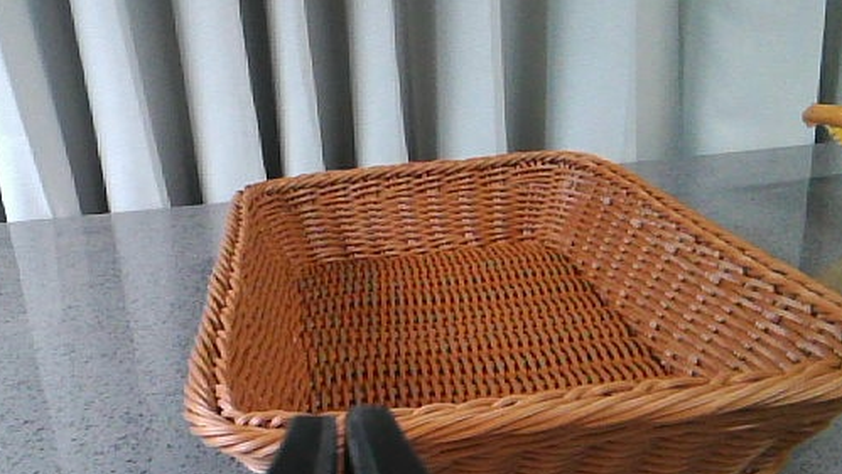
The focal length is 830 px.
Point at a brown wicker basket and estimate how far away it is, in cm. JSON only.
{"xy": [809, 344], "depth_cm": 30.8}
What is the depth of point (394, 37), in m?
0.736
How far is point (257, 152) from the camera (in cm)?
76.6
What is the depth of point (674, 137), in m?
0.794
